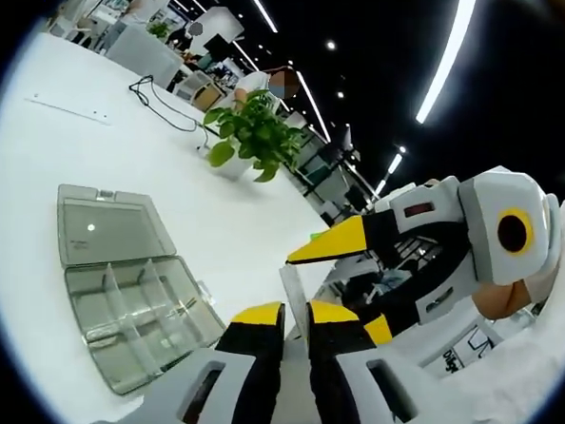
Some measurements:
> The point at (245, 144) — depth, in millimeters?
592mm.
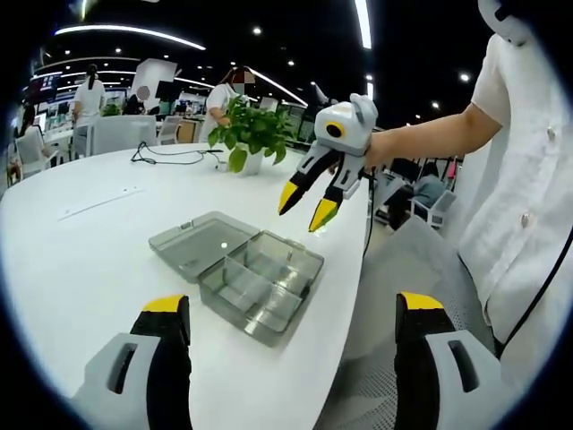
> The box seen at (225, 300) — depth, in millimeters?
176mm.
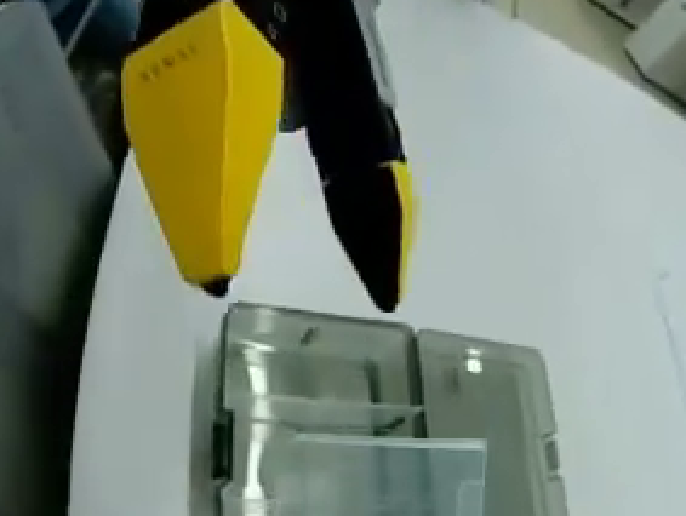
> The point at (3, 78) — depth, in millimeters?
217mm.
